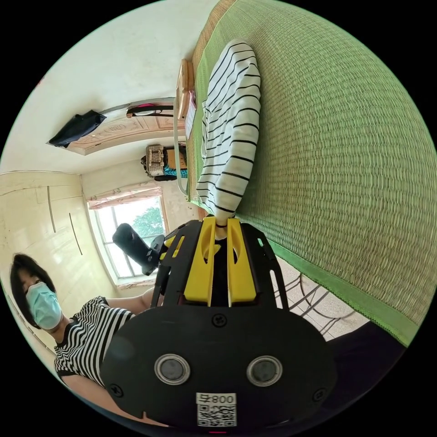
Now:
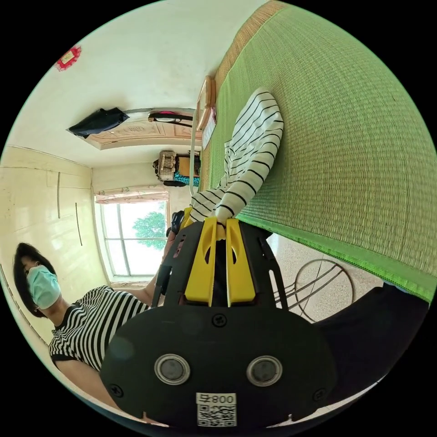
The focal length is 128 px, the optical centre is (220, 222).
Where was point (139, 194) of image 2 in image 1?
[131, 193]
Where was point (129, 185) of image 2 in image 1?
[121, 186]
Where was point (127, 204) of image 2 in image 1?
[120, 205]
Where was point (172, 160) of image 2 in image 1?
[160, 153]
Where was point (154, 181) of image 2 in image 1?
[144, 178]
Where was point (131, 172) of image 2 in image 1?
[120, 172]
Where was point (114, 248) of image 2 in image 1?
[114, 251]
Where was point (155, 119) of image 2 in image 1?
[134, 115]
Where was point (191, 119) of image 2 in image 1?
[172, 108]
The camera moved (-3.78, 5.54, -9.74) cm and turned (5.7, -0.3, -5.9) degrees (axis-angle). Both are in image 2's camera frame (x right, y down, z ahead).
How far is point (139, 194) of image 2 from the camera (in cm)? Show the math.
In image 1: (131, 193)
Lens distortion: too large to triangulate
Depth by eye ≈ 288.4 cm
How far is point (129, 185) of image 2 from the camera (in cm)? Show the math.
In image 1: (121, 186)
Lens distortion: too large to triangulate
Depth by eye ≈ 278.5 cm
